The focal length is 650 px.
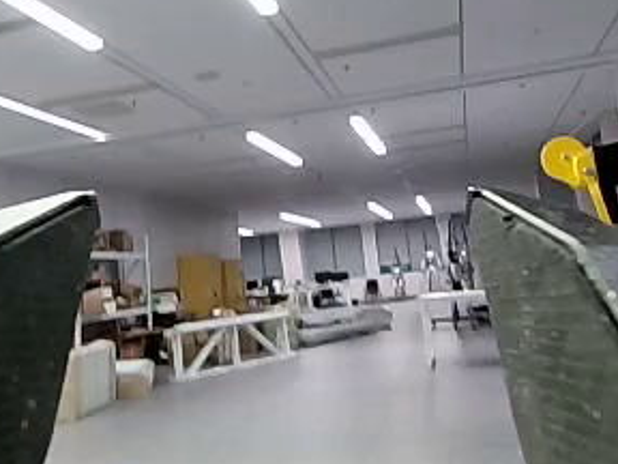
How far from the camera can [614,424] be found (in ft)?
0.217

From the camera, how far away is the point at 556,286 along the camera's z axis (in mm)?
74

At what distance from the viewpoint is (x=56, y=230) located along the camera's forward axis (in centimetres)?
8.2

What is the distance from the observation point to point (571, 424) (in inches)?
2.92

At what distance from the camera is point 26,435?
0.252 ft
